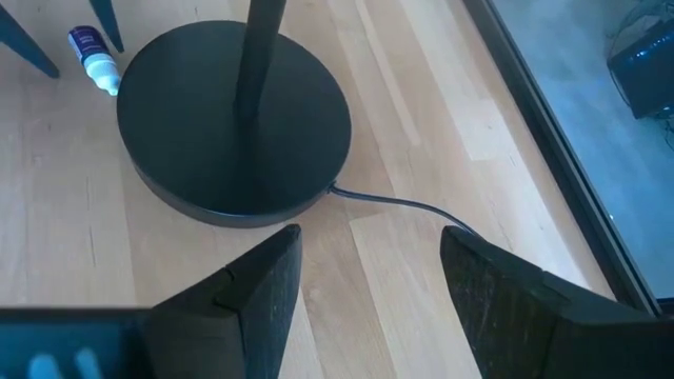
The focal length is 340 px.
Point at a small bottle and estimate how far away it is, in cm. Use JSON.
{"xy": [85, 38], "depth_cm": 21.7}
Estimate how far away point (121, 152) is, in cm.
21.5
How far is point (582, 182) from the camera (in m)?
0.340
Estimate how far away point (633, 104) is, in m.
2.196
